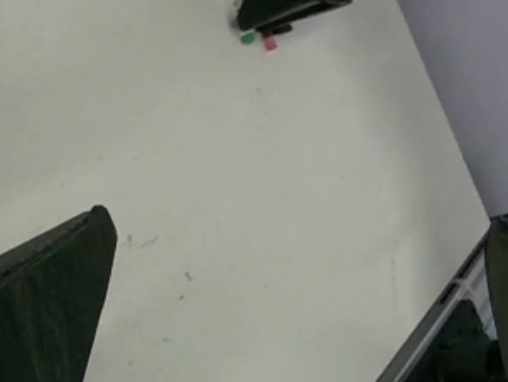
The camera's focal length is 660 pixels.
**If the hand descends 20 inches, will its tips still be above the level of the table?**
no

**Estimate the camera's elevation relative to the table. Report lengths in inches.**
14.7

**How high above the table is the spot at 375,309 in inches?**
0.0

